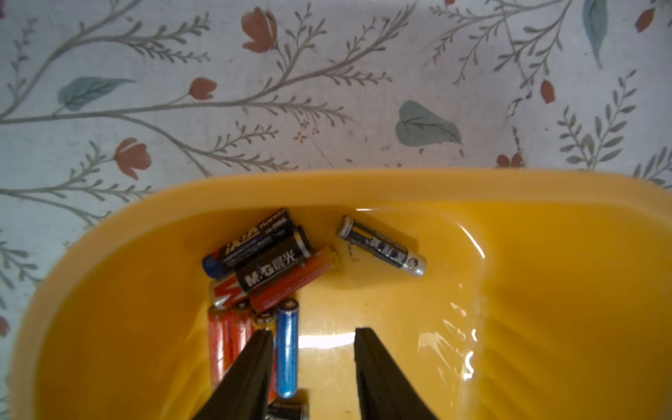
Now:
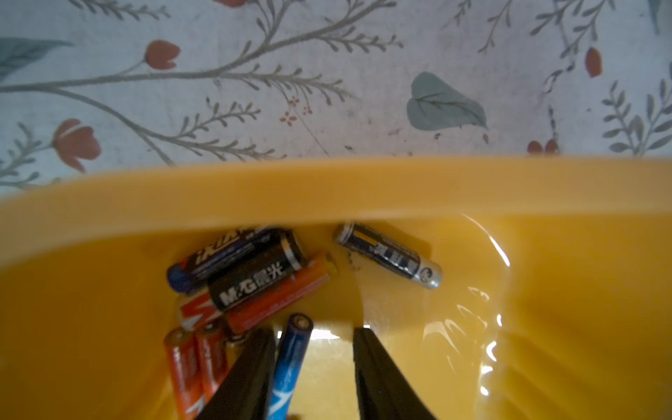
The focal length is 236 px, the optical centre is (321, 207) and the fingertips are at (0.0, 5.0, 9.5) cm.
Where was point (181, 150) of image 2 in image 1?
[215, 162]
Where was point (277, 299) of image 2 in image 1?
[290, 283]
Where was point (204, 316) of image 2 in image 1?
[232, 296]
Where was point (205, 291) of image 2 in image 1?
[233, 275]
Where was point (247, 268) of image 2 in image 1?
[267, 256]
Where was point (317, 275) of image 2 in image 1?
[323, 263]
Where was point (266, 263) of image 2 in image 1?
[281, 251]
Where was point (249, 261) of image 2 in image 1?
[267, 250]
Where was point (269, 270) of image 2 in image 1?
[284, 257]
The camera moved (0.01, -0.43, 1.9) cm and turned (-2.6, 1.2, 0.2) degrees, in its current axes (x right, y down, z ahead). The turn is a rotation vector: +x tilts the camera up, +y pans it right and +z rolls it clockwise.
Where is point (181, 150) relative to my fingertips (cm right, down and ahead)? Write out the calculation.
Same point in image 1: (215, 162)
Lens distortion: small
Corrected for the turn = (215, 162) rotated by (2.6, -1.2, -0.2) degrees = (208, 151)
Disparity in x = 208 - 181 = 27 px
Pixels from centre = 208 - 321 = -113 px
Depth = (focal length * move right - pixels from centre * move ahead) / disparity = (236 * 0.01 - (-113) * 1.9) / 27 = (2.36 - (-214.7)) / 27 = 217.06 / 27 = 8.0 cm
Right of the camera ≈ -4.7 cm
Down from the camera ≈ -1.8 cm
From the fingertips = (right, down, depth) - fingertips = (-4.7, -1.8, 8.0) - (0.0, 5.0, 9.5) = (-4.7, -6.8, -1.5) cm
Between the fingers? no
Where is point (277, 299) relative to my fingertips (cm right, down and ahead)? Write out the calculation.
Same point in image 1: (290, 283)
Lens distortion: small
Corrected for the turn = (290, 283) rotated by (2.6, -1.2, -0.2) degrees = (286, 272)
Disparity in y = 272 - 299 = -27 px
Pixels from centre = 272 - 207 = 65 px
Depth = (focal length * move down - pixels from centre * move ahead) / disparity = (236 * (-0.43) - 65 * 1.9) / (-27) = (-101.48 - 123.5) / (-27) = -224.98 / (-27) = 8.3 cm
Right of the camera ≈ -1.5 cm
Down from the camera ≈ 3.0 cm
From the fingertips = (right, down, depth) - fingertips = (-1.5, 3.0, 8.3) - (0.0, 5.0, 9.5) = (-1.5, -2.0, -1.2) cm
Between the fingers? no
